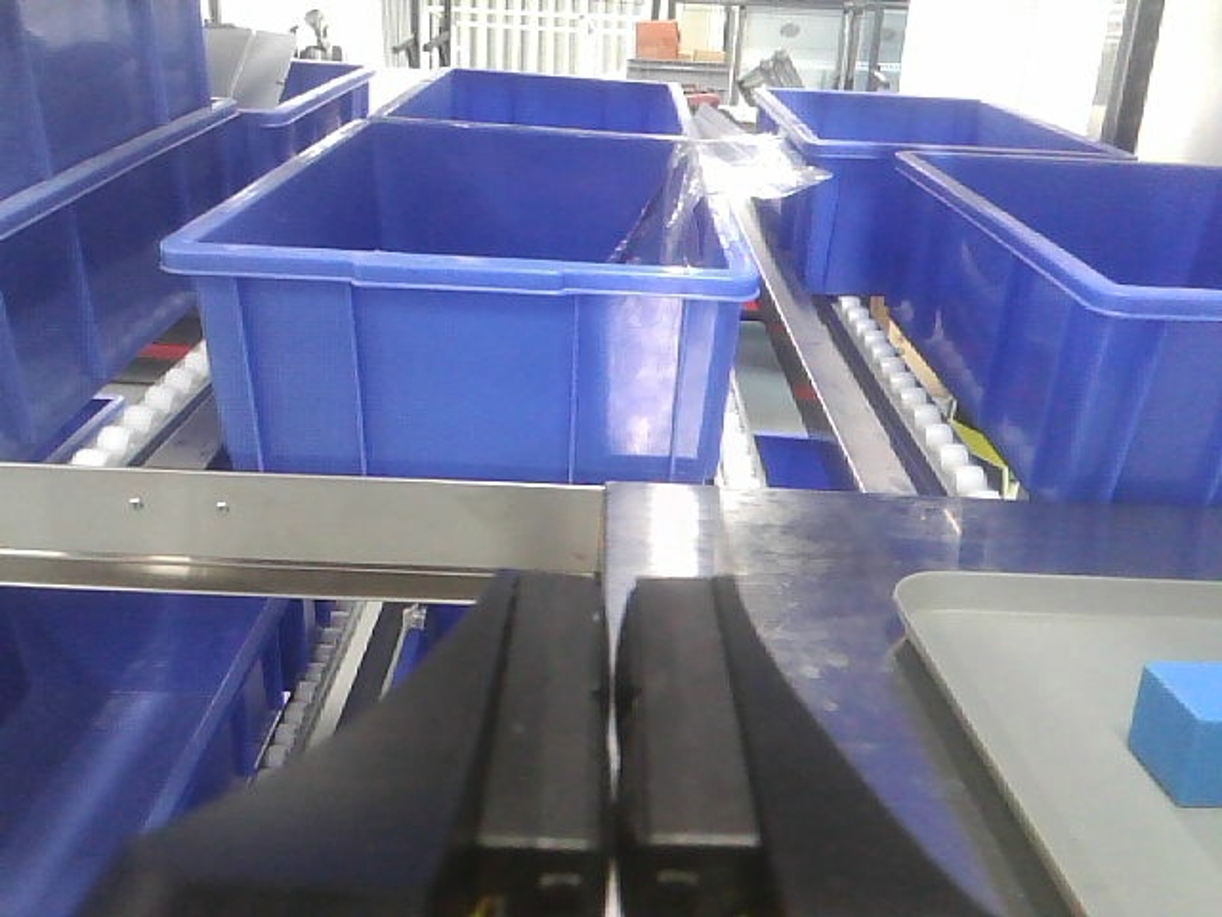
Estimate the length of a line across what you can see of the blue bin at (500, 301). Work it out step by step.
True size ≈ 31.9 cm
Opposite edges: (199, 289), (737, 311)
Apparent size = sqrt((737 - 199)^2 + (311 - 289)^2) = 538 px
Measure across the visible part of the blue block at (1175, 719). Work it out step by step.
True size ≈ 4.7 cm
Opposite edges: (1175, 661), (1175, 801)
Apparent size = 801 - 661 = 140 px
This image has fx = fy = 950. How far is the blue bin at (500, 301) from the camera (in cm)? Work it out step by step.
Distance = focal length * true size / apparent size = 950 * 31.9 / 538 = 56.3 cm
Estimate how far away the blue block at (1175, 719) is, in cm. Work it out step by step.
Distance = focal length * true size / apparent size = 950 * 4.7 / 140 = 31.9 cm
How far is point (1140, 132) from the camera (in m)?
1.28
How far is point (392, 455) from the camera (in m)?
0.61
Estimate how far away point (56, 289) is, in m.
0.67
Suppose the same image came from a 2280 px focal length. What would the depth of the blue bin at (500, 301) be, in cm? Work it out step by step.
Distance = focal length * true size / apparent size = 2280 * 31.9 / 538 = 135.2 cm
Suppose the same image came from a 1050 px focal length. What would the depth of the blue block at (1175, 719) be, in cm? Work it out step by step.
Distance = focal length * true size / apparent size = 1050 * 4.7 / 140 = 35.2 cm
